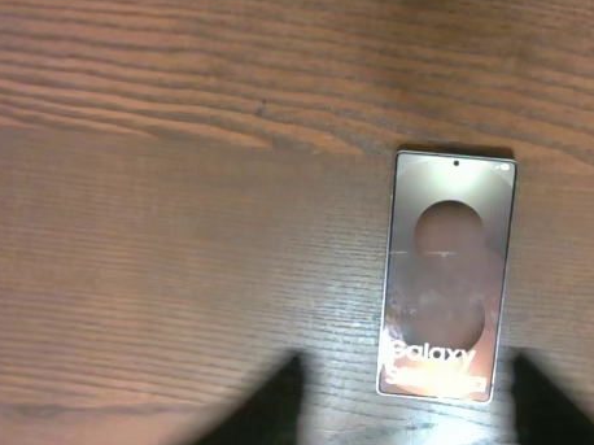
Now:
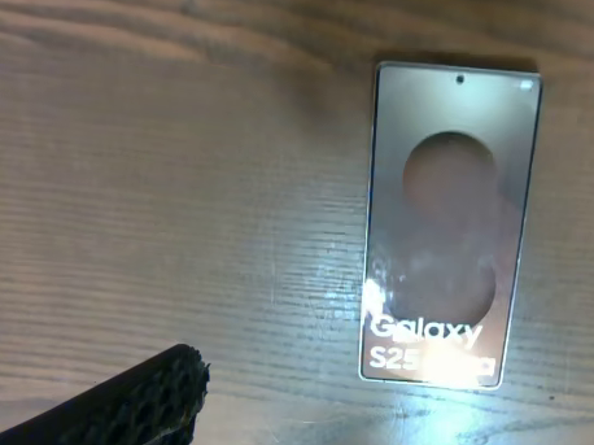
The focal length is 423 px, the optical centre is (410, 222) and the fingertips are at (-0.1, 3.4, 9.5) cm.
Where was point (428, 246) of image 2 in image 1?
[433, 286]
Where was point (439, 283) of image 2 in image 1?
[440, 316]
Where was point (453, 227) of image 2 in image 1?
[451, 272]
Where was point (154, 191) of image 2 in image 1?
[227, 242]
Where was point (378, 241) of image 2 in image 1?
[394, 282]
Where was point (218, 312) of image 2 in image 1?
[268, 337]
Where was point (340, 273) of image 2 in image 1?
[364, 307]
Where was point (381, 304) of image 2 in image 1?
[396, 332]
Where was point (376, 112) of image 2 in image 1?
[395, 185]
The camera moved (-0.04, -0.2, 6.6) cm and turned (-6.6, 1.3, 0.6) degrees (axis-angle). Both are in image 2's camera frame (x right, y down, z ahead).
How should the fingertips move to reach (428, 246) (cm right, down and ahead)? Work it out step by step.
In image 1: (433, 286)
Lens distortion: small
With the camera's turn undone = (433, 286) rotated by (6.6, -1.3, -0.6) degrees = (424, 237)
Disparity in y = 237 - 246 = -9 px, too small to triangulate
Depth by eye: about 21.0 cm
Right of the camera = (x - centre x) * depth / focal length = (428 - 410) * 21.0 / 423 = 0.9 cm
Down from the camera = (y - centre y) * depth / focal length = (246 - 222) * 21.0 / 423 = 1.2 cm
From the fingertips = (right, down, depth) - fingertips = (0.9, 1.2, 21.0) - (-0.1, 3.4, 9.5) = (1.0, -2.2, 11.5) cm
Between the fingers? no
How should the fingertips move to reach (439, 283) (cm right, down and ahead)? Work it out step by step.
In image 1: (440, 316)
Lens distortion: small
With the camera's turn undone = (440, 316) rotated by (6.6, -1.3, -0.6) degrees = (431, 266)
Disparity in y = 266 - 283 = -17 px
Pixels from centre = 266 - 222 = 44 px
Depth = (focal length * move down - pixels from centre * move ahead) / disparity = (423 * (-0.2) - 44 * 6.6) / (-17) = (-84.6 - 290.4) / (-17) = -375 / (-17) = 22.1 cm
Right of the camera = (x - centre x) * depth / focal length = (439 - 410) * 22.1 / 423 = 1.5 cm
Down from the camera = (y - centre y) * depth / focal length = (283 - 222) * 22.1 / 423 = 3.2 cm
From the fingertips = (right, down, depth) - fingertips = (1.5, 3.2, 22.1) - (-0.1, 3.4, 9.5) = (1.6, -0.2, 12.6) cm
Between the fingers? no
